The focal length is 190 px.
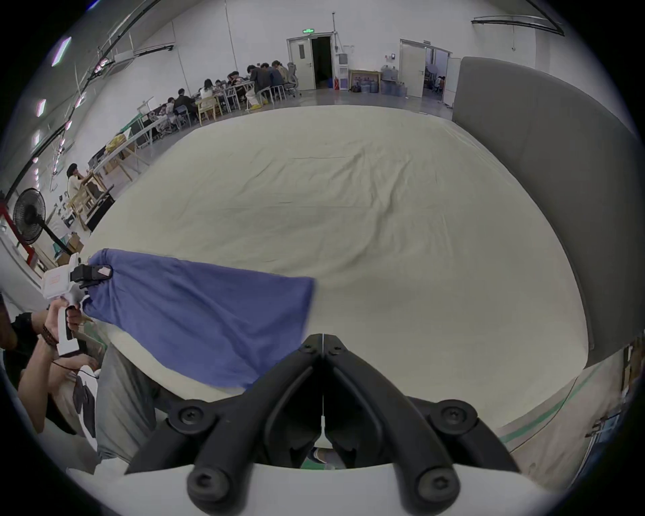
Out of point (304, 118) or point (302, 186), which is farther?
point (304, 118)

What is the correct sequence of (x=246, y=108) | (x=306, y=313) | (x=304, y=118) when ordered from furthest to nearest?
1. (x=246, y=108)
2. (x=304, y=118)
3. (x=306, y=313)

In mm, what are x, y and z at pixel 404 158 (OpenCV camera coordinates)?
(244, -295, 484)

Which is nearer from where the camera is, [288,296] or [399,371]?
[399,371]

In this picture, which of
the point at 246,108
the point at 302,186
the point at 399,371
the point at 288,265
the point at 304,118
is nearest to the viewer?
the point at 399,371

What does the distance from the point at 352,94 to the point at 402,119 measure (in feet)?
17.446

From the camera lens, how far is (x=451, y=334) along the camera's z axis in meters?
0.214

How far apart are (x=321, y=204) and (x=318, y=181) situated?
0.286ft

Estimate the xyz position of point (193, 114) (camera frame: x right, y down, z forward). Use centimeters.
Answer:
(-373.1, -418.1, 363.2)

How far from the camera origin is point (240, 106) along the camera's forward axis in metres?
3.815

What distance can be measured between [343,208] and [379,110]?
3.219ft

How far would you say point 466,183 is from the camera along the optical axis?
412 millimetres

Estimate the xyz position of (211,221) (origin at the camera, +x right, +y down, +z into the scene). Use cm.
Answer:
(-24.8, -8.4, 37.9)

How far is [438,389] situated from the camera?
176 mm

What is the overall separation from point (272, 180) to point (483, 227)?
511 mm

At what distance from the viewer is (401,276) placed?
272mm

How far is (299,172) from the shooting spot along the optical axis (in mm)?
457

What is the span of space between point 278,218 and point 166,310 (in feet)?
0.897

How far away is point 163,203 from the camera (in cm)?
46.9

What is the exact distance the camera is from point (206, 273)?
0.297 meters

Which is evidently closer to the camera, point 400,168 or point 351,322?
point 351,322

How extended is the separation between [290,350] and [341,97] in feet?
18.395

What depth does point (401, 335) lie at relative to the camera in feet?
0.735
